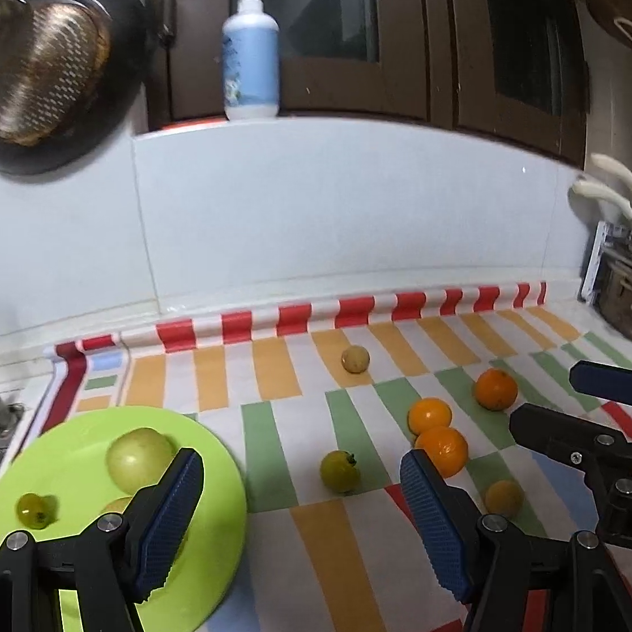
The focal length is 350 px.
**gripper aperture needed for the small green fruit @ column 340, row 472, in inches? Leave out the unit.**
1.0

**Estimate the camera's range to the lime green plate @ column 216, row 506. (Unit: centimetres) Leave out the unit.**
20.9

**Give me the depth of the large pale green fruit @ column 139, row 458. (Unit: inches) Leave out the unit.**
8.1

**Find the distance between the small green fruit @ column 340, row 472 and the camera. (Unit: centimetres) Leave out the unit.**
22.5

